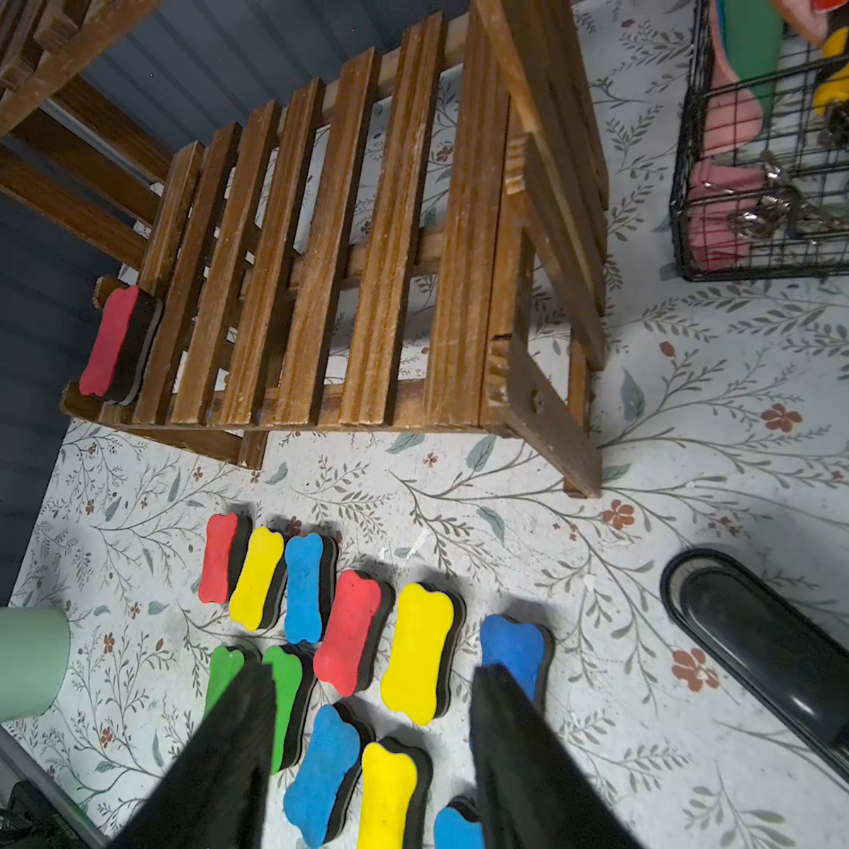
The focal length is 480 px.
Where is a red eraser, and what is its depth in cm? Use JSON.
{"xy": [343, 664], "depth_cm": 31.5}
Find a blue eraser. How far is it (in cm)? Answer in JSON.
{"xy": [315, 806], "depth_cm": 29.9}
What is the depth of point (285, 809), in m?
0.310
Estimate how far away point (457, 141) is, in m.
0.215
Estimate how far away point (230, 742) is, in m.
0.072
